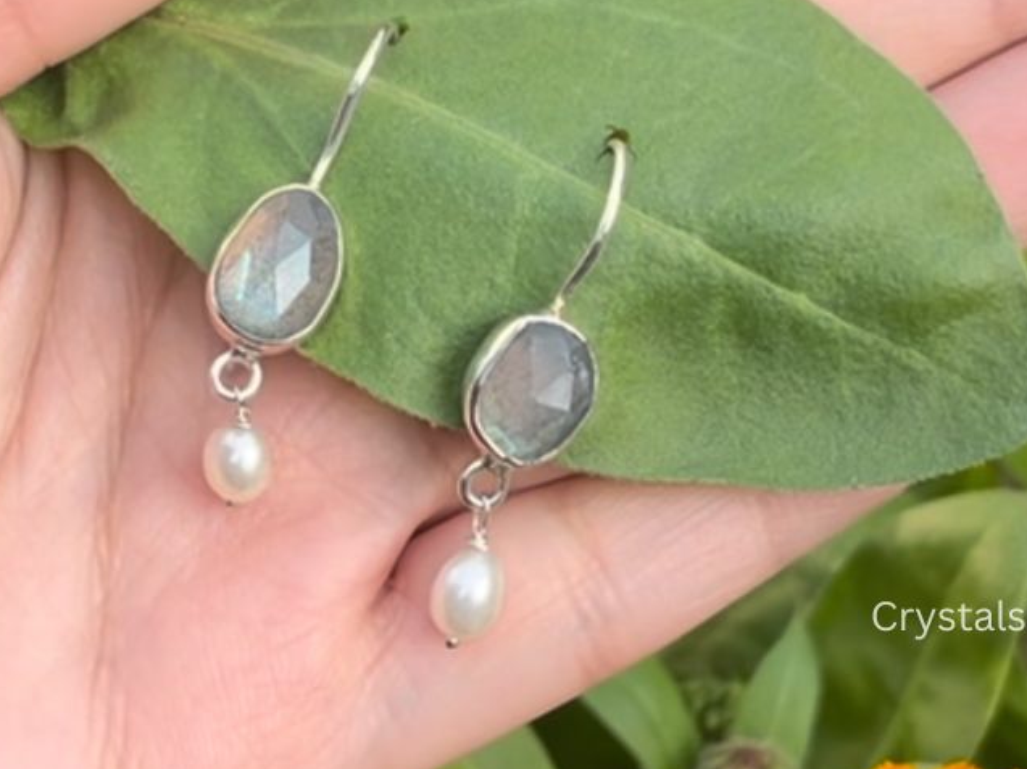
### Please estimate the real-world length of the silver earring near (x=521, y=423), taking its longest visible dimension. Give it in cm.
4.6cm.

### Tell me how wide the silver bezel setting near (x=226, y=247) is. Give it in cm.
1.1cm.

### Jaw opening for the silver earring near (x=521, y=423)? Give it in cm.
1.0cm.

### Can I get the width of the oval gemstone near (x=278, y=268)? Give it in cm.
1.1cm.

